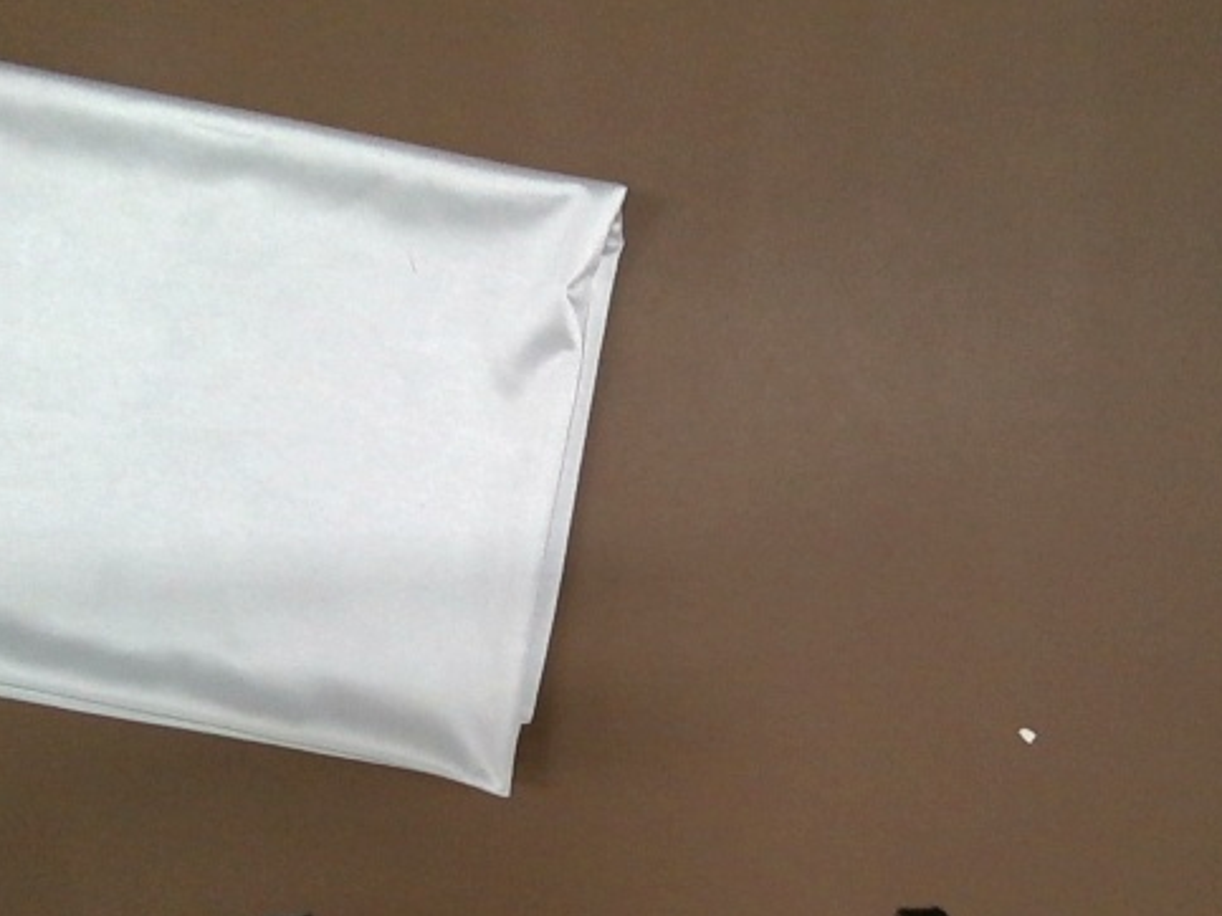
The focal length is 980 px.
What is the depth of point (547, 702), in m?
0.573
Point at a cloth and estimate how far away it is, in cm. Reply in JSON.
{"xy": [226, 385], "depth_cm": 54.8}
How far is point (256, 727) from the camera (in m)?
0.565
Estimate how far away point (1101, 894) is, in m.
0.588
